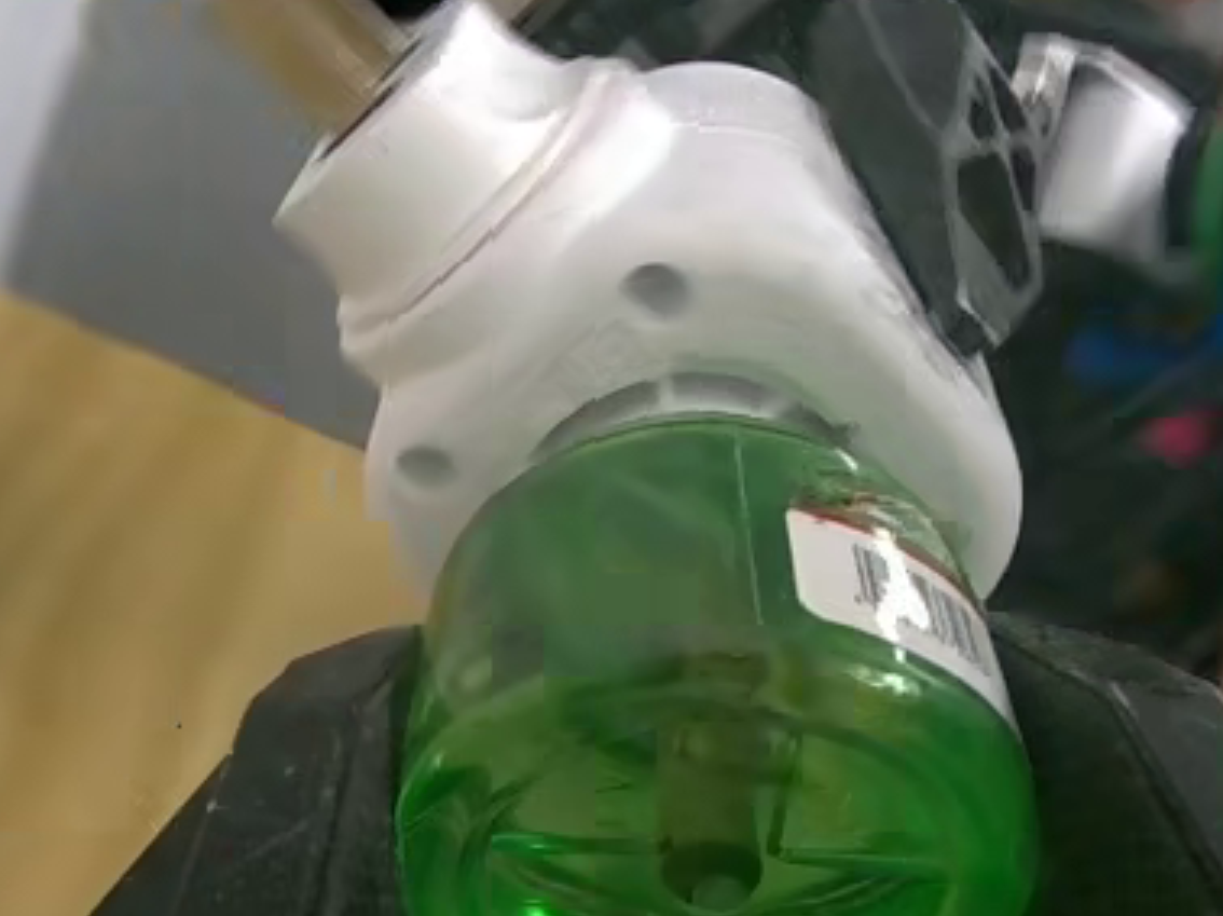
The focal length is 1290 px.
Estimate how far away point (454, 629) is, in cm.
8.6
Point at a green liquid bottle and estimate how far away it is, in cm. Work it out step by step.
Position in the image: (713, 817)
Opposite edges: (404, 791), (1002, 682)
Apparent span = √((1002 − 404)² + (791 − 682)²) = 608 px
Real span ≈ 3.8 cm
Distance = focal length × real span ÷ apparent span = 1290 × 3.8 ÷ 608 = 8.1 cm
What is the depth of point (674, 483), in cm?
8.8
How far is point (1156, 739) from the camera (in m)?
0.074
